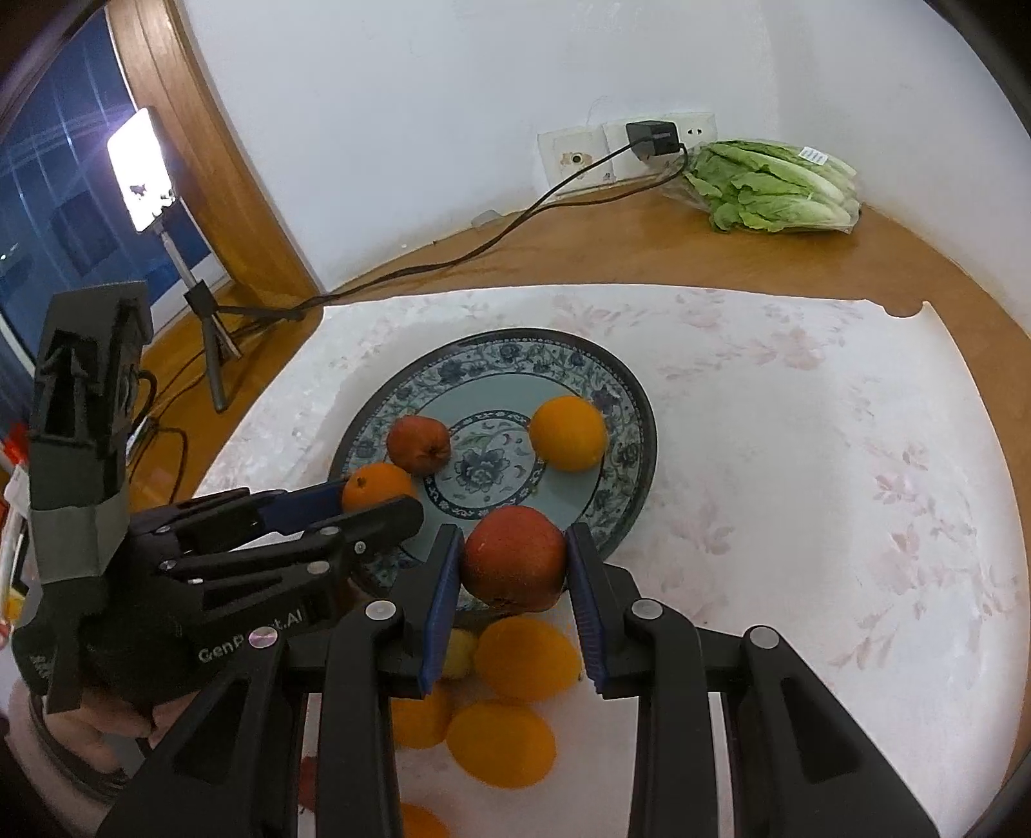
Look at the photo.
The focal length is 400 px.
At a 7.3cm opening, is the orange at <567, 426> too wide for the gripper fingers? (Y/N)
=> N
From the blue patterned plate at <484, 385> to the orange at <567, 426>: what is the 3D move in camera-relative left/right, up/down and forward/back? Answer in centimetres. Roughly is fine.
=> 4 to the right; 3 down; 7 back
